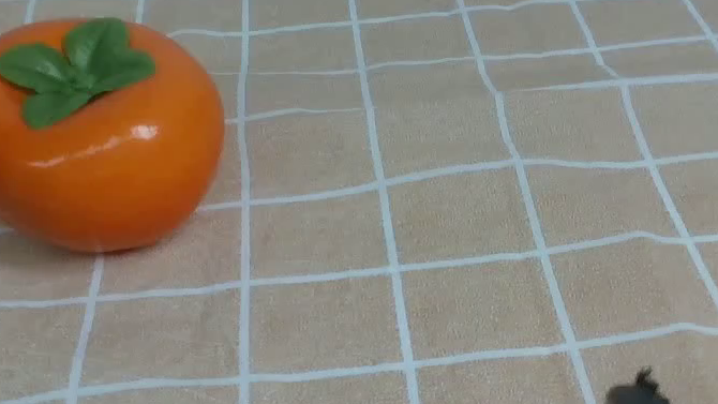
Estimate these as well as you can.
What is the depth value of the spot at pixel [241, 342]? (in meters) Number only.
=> 0.289
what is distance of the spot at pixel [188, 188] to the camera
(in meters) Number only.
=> 0.304
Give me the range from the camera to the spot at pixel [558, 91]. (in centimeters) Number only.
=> 37.3
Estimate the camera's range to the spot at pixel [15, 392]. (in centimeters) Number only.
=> 28.0
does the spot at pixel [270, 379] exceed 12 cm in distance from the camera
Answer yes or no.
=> yes
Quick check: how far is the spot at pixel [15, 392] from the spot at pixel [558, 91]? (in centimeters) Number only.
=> 22.1
